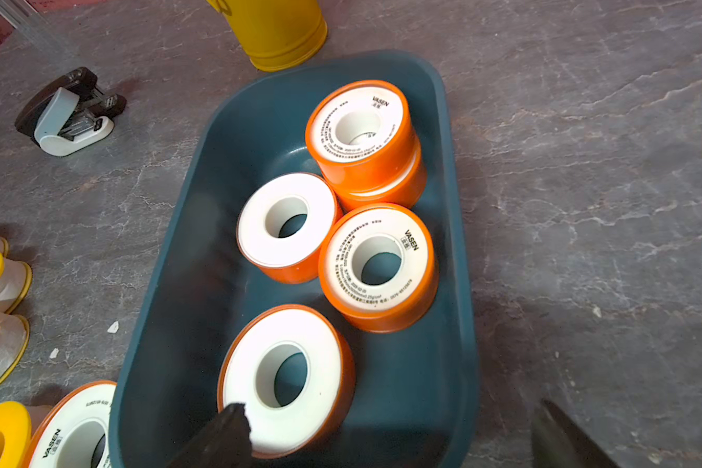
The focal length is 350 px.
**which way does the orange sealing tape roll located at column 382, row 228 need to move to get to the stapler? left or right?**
left

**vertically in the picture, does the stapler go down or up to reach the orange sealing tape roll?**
down

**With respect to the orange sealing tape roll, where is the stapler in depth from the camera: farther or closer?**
farther

